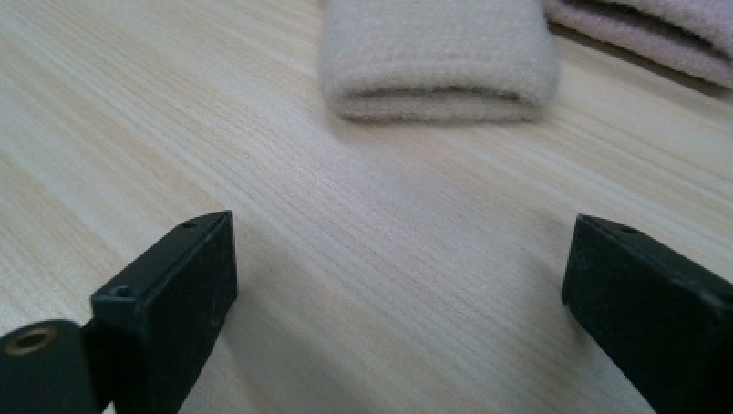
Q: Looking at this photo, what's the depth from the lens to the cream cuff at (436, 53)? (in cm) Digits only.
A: 11.3
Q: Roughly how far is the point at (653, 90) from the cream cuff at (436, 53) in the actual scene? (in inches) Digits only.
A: 3.2
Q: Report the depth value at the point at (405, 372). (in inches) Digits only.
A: 3.6
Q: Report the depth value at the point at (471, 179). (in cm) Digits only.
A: 11.7
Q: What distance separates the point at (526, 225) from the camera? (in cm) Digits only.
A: 11.1
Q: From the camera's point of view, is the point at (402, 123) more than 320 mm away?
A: no
